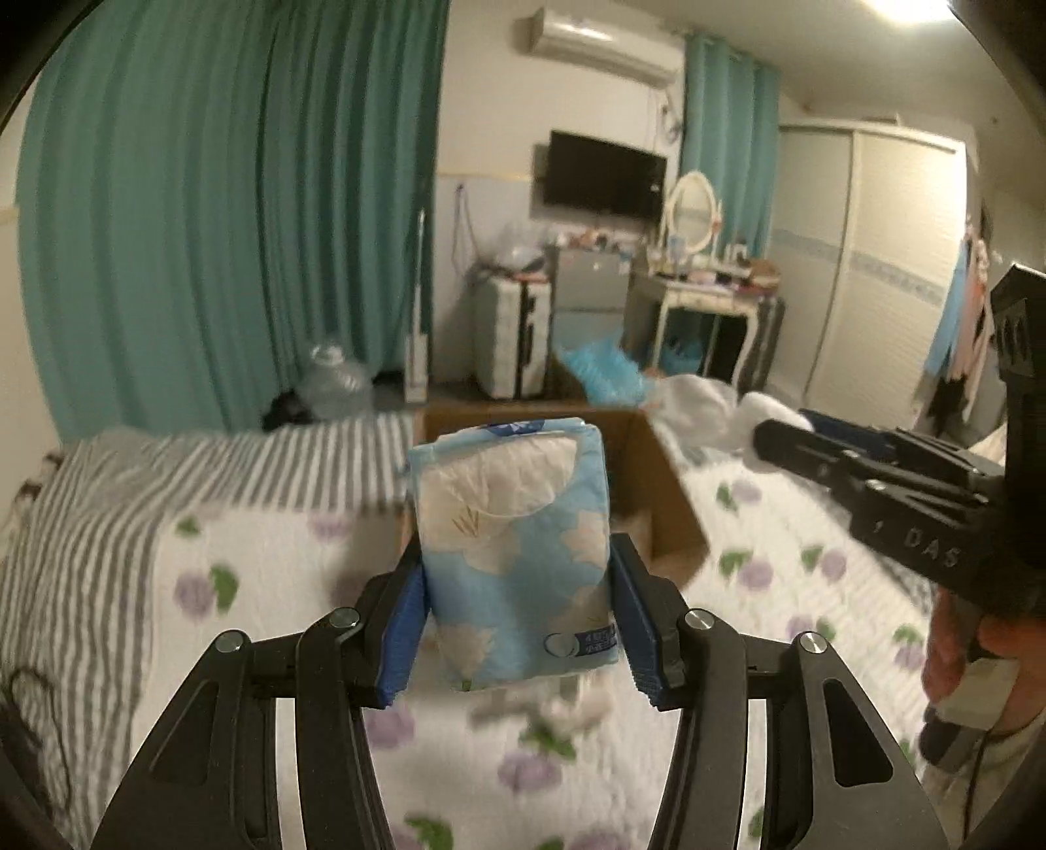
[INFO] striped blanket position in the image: (196, 458)
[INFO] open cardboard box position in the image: (659, 485)
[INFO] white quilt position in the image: (273, 556)
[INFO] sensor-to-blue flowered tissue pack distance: 4.0 in
